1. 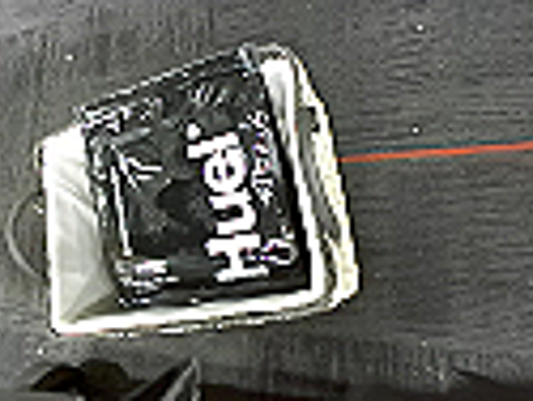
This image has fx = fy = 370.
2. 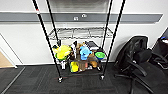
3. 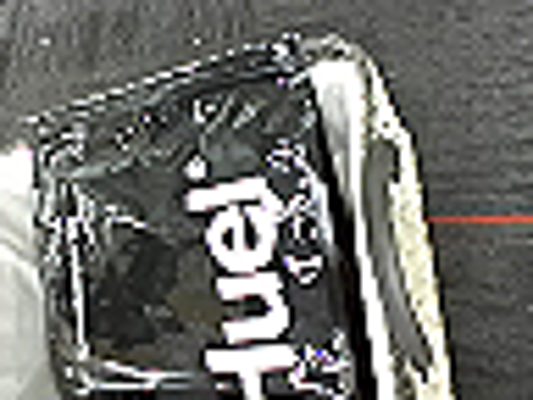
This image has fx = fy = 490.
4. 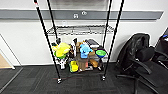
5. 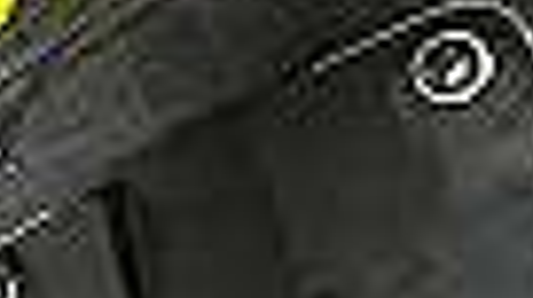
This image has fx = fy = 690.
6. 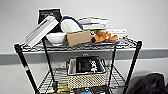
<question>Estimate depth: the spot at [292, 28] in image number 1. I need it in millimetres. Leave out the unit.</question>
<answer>601</answer>
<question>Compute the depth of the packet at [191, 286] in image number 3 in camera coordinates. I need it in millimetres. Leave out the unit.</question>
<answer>350</answer>
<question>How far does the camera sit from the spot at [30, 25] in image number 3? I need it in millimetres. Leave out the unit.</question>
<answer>781</answer>
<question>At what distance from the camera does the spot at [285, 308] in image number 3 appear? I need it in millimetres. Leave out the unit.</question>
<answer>316</answer>
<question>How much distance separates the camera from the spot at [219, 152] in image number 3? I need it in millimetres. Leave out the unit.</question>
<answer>346</answer>
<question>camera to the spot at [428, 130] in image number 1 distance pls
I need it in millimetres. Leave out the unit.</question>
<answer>504</answer>
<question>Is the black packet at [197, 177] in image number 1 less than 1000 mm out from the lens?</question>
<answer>Yes.</answer>
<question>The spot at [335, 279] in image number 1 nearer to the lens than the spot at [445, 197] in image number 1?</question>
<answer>Yes.</answer>
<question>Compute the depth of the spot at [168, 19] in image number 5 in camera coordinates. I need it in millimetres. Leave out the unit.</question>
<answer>1009</answer>
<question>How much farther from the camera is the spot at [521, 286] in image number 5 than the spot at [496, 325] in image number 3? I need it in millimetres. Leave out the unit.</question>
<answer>147</answer>
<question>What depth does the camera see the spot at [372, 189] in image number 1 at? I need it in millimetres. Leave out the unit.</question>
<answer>518</answer>
